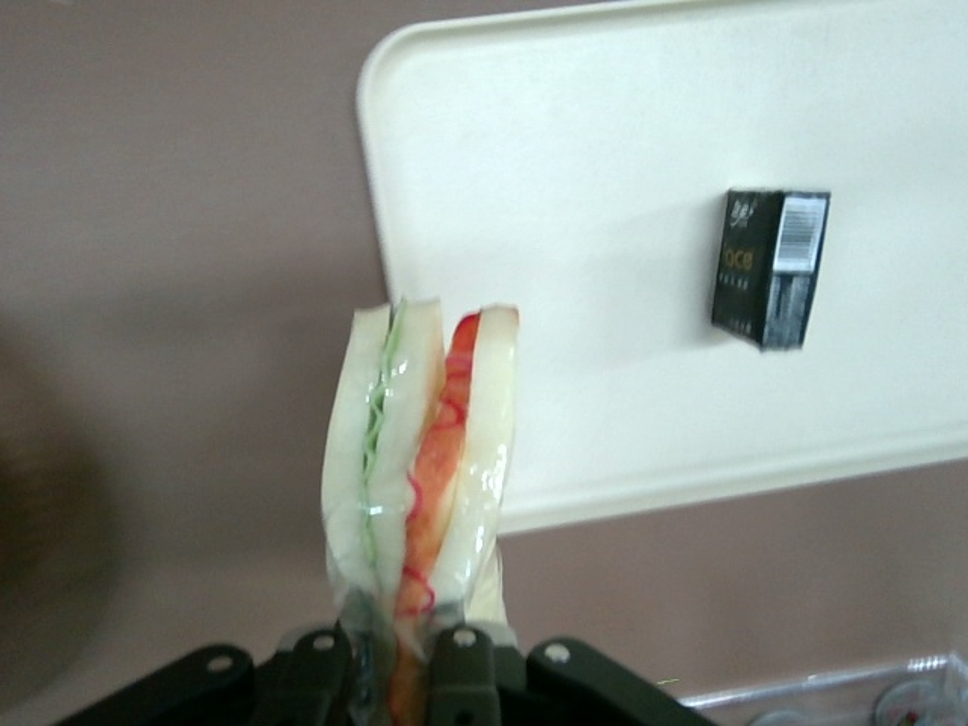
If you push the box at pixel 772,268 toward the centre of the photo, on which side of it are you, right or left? right
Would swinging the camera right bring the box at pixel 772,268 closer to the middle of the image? yes
